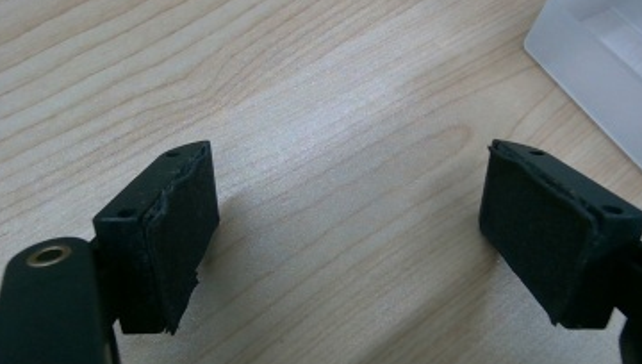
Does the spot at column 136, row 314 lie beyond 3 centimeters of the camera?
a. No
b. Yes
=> b.
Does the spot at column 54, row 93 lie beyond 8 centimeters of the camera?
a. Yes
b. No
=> a.
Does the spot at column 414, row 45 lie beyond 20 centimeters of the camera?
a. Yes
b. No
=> b.
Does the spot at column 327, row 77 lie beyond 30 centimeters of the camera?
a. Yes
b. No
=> b.
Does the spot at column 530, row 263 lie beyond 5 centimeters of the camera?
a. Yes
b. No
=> a.
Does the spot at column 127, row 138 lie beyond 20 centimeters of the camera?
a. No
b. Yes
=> a.
